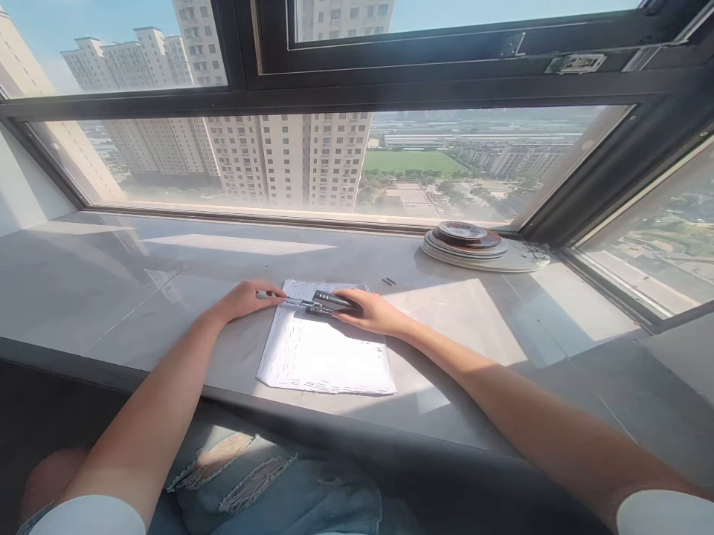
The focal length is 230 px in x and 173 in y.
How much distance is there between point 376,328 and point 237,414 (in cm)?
40.0

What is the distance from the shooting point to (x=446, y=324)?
50.5 cm

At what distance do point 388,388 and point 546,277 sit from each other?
0.567m

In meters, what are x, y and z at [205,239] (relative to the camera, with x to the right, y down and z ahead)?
(-0.506, -0.130, 0.680)

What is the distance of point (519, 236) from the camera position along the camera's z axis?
2.868 feet

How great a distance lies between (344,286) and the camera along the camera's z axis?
1.812 feet

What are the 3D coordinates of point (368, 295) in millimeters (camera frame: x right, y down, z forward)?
(17, 67, 429)

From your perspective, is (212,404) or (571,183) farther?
(571,183)

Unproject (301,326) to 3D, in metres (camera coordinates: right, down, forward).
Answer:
(-0.106, 0.151, 0.432)

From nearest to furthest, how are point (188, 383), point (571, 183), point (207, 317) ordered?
point (188, 383), point (207, 317), point (571, 183)

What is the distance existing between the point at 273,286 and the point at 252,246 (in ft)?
0.996

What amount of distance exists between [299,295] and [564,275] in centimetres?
66.5

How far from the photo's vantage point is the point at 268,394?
31.9cm

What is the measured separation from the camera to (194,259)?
565 mm

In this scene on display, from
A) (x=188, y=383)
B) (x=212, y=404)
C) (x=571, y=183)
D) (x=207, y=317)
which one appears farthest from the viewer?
(x=571, y=183)

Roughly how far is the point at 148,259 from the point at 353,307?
1.997 feet

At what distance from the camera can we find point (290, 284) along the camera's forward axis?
532mm

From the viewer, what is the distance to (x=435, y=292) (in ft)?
1.939

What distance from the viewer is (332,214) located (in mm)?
960

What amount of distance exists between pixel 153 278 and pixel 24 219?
84.8 centimetres

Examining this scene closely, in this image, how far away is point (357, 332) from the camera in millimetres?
443

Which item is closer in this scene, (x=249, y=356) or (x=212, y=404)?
(x=249, y=356)
